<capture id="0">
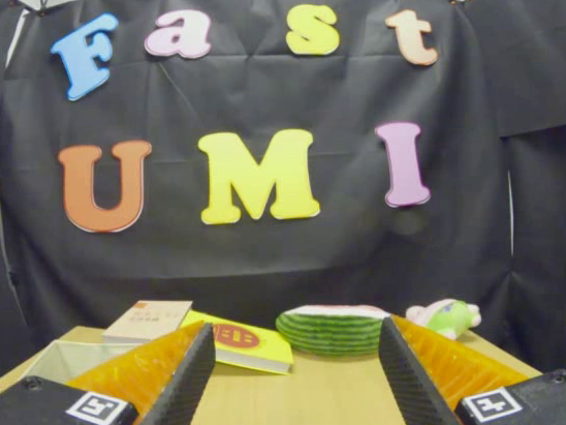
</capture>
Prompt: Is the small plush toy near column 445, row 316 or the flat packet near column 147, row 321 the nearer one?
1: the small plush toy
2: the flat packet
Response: 1: the small plush toy

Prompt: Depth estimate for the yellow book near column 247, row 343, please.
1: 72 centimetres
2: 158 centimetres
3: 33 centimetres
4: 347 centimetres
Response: 1: 72 centimetres

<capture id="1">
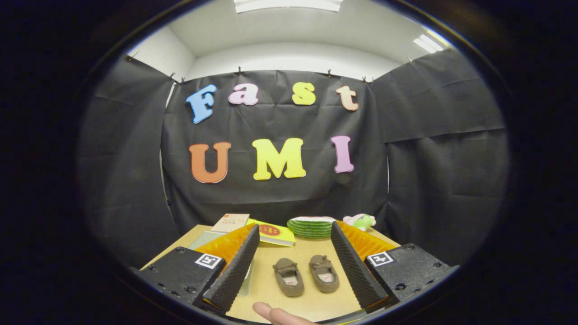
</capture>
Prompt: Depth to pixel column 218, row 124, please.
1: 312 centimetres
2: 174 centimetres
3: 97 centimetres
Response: 3: 97 centimetres

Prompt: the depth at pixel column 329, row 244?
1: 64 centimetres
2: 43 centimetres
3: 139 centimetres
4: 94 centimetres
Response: 1: 64 centimetres

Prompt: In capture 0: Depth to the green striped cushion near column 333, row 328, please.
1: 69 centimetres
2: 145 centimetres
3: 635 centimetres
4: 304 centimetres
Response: 1: 69 centimetres

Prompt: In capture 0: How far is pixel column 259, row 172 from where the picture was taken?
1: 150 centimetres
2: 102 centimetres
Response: 2: 102 centimetres

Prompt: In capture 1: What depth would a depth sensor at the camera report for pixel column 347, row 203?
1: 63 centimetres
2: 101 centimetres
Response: 2: 101 centimetres

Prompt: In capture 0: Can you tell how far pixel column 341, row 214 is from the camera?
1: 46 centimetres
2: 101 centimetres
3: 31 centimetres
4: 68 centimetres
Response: 2: 101 centimetres

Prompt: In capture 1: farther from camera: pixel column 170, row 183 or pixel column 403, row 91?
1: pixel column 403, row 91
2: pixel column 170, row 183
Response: 2: pixel column 170, row 183

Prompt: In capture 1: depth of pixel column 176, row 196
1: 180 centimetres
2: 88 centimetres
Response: 2: 88 centimetres

